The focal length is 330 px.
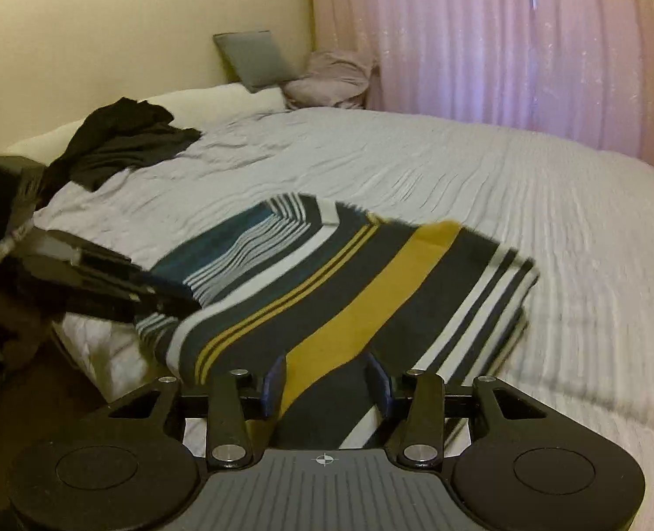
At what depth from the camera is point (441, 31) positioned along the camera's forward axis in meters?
1.512

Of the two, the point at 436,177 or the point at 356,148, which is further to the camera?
the point at 356,148

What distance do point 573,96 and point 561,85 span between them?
9.2 centimetres

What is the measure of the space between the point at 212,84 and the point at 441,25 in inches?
53.73

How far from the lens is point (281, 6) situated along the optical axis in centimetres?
160.7

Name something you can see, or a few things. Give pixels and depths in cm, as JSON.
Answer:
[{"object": "grey pillow", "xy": [255, 61], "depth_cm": 150.4}, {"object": "bed", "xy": [500, 196], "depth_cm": 48.6}, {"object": "crumpled black garment", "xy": [123, 139], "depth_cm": 70.7}]

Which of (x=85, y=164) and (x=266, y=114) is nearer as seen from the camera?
(x=85, y=164)

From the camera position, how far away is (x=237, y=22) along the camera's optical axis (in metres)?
1.406

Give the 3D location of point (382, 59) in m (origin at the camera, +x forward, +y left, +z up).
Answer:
(1.802, -0.355, 1.338)

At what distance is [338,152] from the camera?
2.462ft

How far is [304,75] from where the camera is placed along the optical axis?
6.151 feet

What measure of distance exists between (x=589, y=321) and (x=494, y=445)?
26.7 centimetres

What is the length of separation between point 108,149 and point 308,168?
536 millimetres

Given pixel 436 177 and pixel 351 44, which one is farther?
pixel 351 44

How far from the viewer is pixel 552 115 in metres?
1.420

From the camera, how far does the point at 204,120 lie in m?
1.245

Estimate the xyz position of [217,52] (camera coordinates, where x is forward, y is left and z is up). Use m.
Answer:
(1.371, 0.565, 1.115)

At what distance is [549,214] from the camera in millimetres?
425
